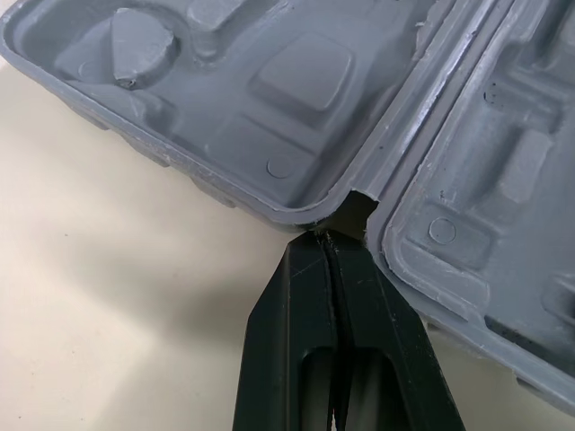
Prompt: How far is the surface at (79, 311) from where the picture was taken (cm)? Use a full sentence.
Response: Seen from the camera, the surface at (79, 311) lies at a depth of 10 cm.

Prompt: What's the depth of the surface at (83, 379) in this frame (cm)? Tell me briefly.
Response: The camera depth at the surface at (83, 379) is 9 cm.

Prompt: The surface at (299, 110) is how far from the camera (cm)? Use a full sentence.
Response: The distance from the camera to the surface at (299, 110) is 11 cm.

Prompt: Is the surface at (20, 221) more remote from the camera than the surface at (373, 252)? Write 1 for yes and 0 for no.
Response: 1

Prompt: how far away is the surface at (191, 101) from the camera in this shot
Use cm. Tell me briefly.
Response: The depth of the surface at (191, 101) is 11 cm.

